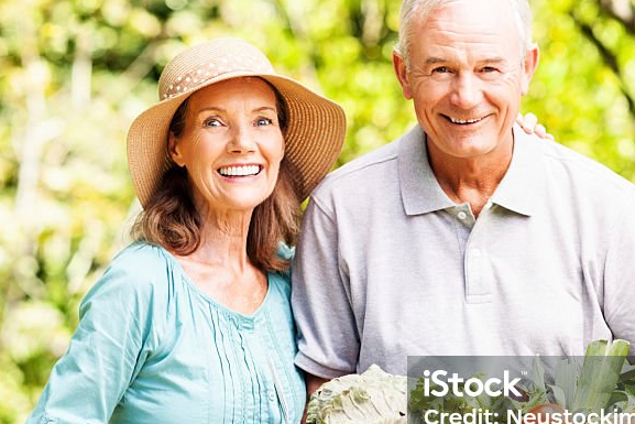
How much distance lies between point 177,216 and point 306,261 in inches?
11.9

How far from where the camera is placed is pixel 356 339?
2767 millimetres

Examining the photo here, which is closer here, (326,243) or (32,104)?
(326,243)

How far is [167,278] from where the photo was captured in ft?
8.60

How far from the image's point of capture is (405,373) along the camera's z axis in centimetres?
262

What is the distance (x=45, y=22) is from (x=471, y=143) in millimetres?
4761

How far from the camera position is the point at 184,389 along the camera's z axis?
101 inches

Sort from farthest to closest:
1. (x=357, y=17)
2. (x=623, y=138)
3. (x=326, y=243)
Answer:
(x=357, y=17)
(x=623, y=138)
(x=326, y=243)

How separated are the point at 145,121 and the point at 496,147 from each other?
748 millimetres

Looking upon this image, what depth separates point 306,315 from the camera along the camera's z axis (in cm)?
278

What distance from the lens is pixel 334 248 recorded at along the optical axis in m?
2.80

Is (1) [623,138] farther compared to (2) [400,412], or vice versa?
(1) [623,138]

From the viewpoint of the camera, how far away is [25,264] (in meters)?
6.50

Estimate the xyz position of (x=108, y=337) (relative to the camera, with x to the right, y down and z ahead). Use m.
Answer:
(-0.42, 0.25, 2.52)

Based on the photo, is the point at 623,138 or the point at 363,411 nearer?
the point at 363,411

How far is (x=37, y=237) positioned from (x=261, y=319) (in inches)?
157

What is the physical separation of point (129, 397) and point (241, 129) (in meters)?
0.61

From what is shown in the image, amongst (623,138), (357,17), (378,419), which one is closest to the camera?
(378,419)

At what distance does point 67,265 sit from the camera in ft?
21.8

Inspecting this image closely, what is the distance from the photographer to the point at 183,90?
8.81 ft

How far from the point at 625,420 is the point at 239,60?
108 cm

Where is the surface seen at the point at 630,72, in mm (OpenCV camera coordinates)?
(1303, -581, 5353)

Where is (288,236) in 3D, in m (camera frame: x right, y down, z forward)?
(-0.07, 0.06, 2.89)
